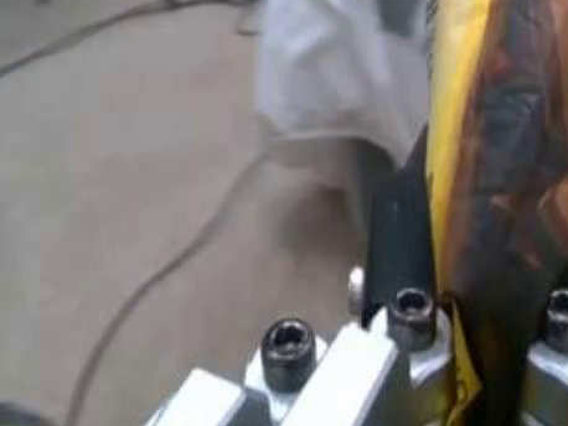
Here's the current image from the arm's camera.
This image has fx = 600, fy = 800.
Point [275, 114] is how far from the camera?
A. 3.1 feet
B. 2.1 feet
A
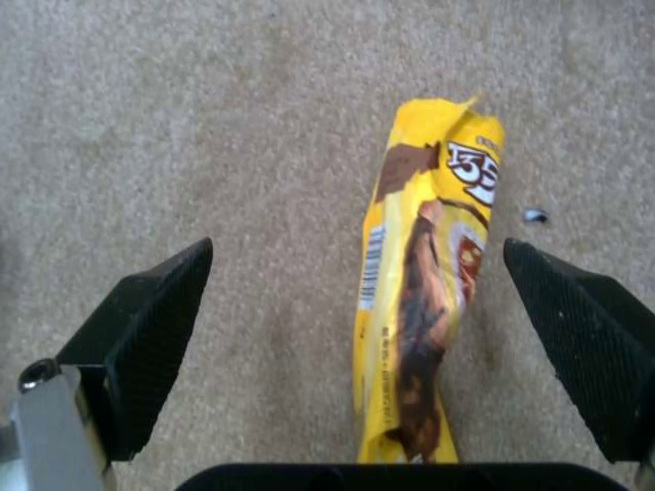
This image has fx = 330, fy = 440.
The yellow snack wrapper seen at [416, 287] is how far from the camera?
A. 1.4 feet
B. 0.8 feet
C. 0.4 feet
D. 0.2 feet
C
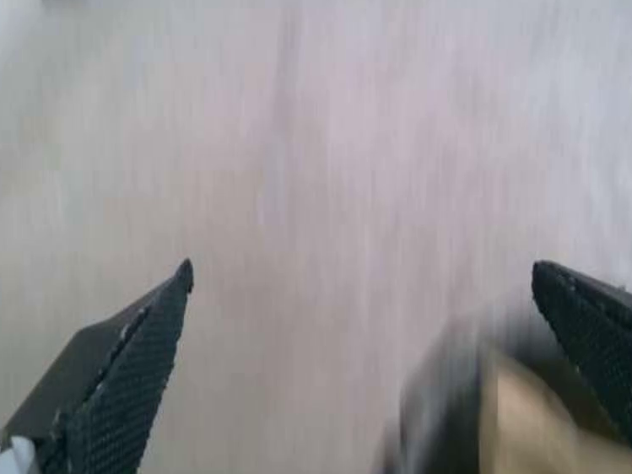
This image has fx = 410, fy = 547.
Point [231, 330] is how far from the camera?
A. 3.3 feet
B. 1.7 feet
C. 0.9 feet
B
